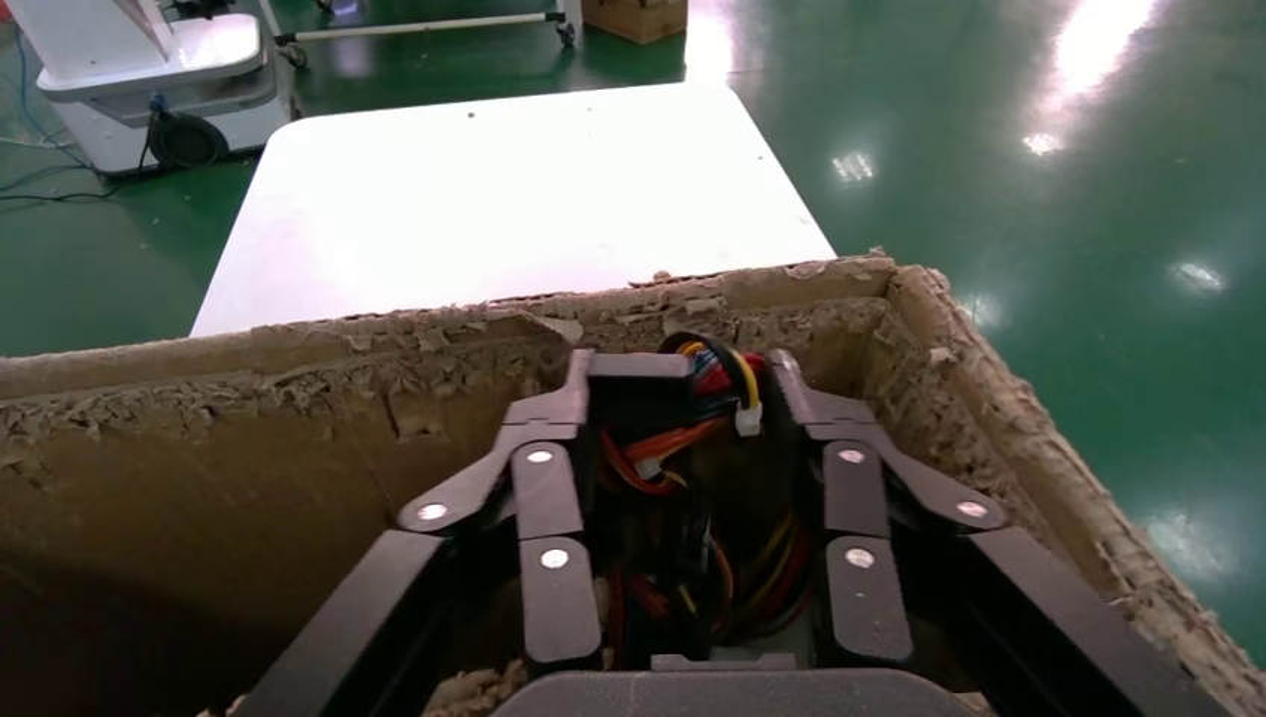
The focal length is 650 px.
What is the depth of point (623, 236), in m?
0.624
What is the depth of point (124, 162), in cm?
193.8
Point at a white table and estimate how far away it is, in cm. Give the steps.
Location: (508, 179)
Edge pixels: (232, 229), (781, 166)
Apparent span = sqrt((781 - 232)**2 + (229 - 166)**2) = 553 px
Real span ~ 56.9 cm
Distance = focal length * real span / apparent span = 650 * 56.9 / 553 = 66.9 cm
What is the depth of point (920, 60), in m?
2.477
